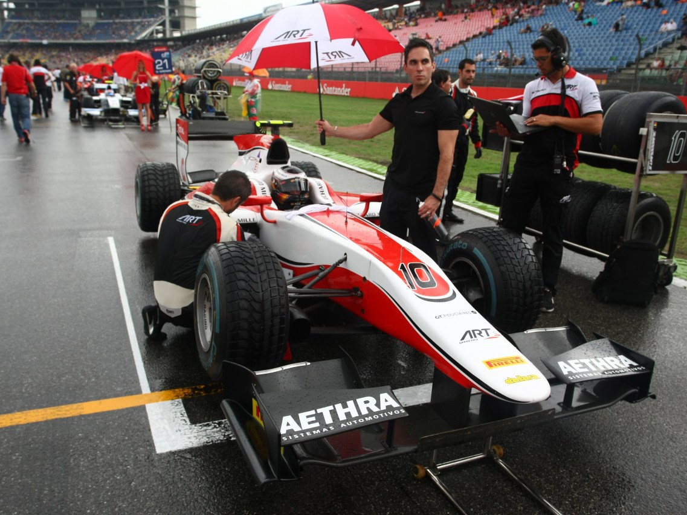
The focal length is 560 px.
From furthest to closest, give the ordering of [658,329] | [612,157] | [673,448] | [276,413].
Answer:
[612,157] → [658,329] → [673,448] → [276,413]

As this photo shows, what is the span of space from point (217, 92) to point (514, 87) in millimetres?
14557

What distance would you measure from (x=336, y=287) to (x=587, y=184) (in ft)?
12.1

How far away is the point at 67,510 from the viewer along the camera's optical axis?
2.41 metres

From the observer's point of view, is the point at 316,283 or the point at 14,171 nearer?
the point at 316,283

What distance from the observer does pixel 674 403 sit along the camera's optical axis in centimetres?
353

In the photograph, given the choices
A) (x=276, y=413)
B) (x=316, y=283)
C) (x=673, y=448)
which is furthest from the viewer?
(x=316, y=283)

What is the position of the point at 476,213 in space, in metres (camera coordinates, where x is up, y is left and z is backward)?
(0.63, -1.90, -8.08)

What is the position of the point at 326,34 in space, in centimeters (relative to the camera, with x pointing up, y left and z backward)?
(170, 13, -428)

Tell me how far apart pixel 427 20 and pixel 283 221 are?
1849 inches

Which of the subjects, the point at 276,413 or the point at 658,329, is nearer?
the point at 276,413

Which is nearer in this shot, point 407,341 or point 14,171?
point 407,341

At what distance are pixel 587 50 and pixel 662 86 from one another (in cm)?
908

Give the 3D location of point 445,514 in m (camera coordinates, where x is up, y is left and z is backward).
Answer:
(-1.12, -0.45, -2.48)

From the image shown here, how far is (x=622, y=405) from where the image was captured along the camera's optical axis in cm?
344

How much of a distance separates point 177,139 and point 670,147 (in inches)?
208

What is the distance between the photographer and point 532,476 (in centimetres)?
276

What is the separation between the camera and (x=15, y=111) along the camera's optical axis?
14.0m

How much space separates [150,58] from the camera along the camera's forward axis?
71.2 ft

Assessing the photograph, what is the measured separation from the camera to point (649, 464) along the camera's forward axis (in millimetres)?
2908

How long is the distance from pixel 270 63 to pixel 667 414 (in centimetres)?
427

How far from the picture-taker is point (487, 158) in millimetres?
13329

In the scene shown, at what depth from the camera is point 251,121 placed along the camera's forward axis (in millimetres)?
6762
